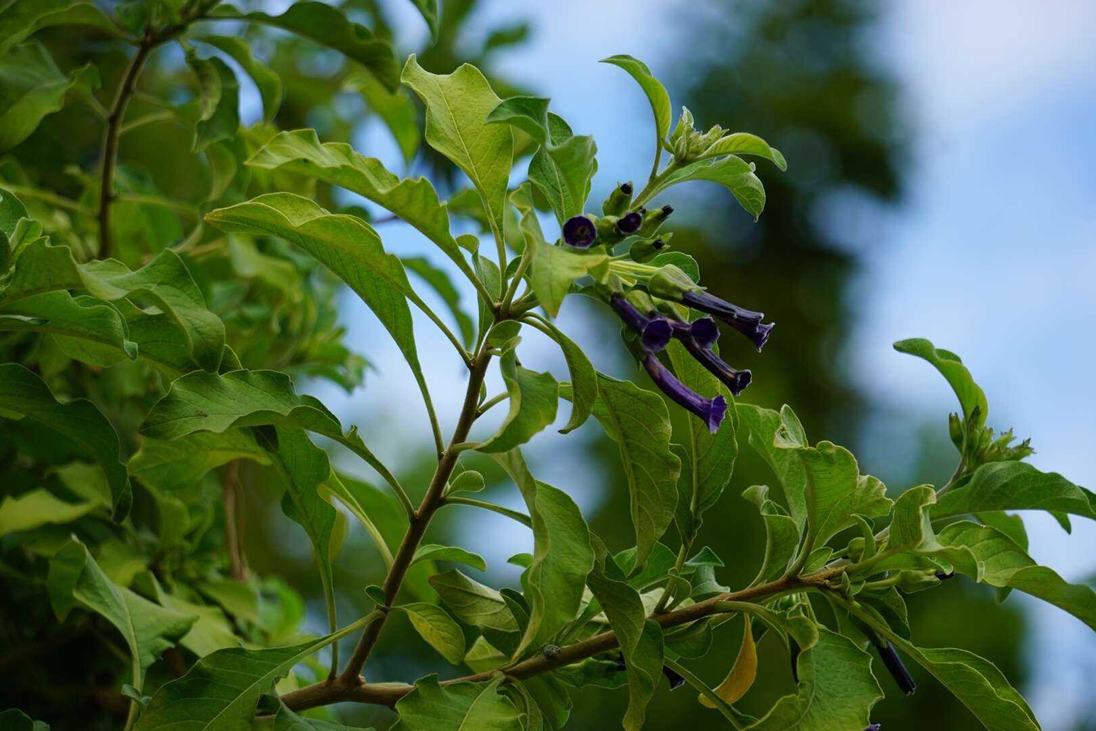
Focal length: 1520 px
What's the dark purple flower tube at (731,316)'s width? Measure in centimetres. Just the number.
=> 0.7
